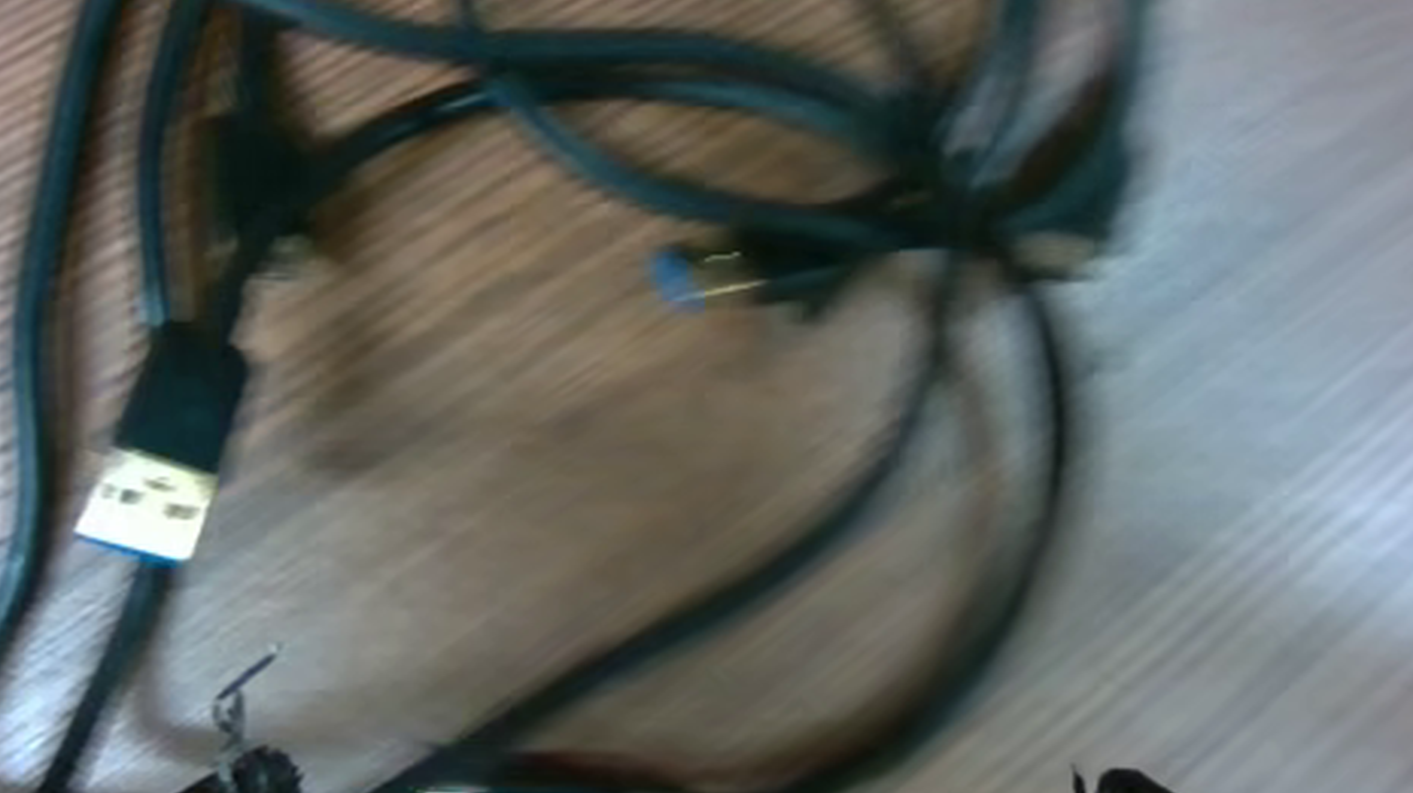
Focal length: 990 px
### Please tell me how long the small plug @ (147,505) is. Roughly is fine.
30 millimetres

